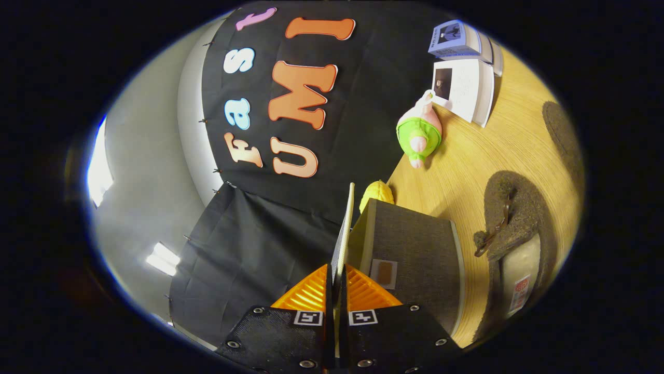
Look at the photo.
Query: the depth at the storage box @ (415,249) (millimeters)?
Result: 185 mm
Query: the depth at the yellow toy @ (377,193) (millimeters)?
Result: 629 mm
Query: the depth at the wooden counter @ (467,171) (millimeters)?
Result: 250 mm
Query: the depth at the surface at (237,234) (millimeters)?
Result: 1091 mm
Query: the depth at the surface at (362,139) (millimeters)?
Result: 734 mm
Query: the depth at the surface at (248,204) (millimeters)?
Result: 1245 mm
